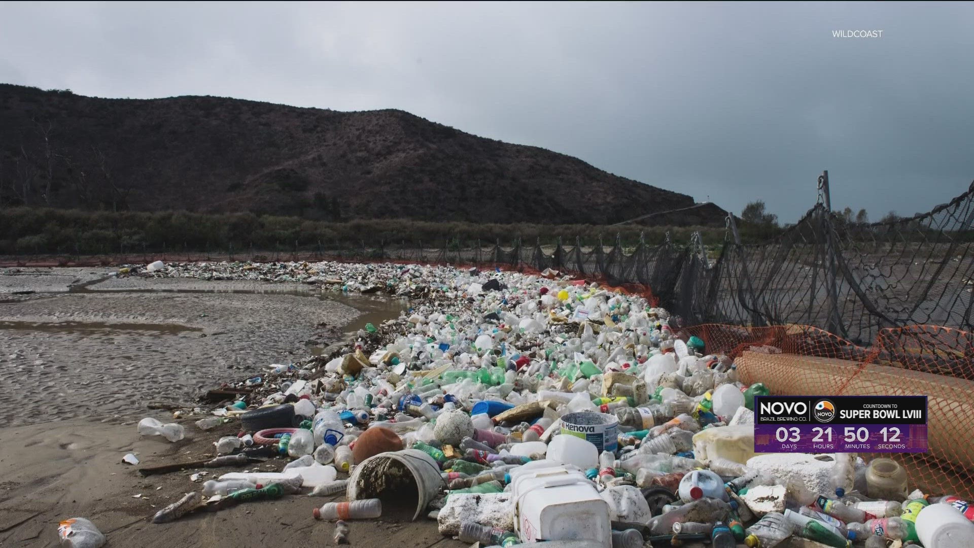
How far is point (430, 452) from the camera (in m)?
3.19
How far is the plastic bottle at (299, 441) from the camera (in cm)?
357.0
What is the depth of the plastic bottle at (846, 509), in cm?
239.3
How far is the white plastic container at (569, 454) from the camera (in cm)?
290.2
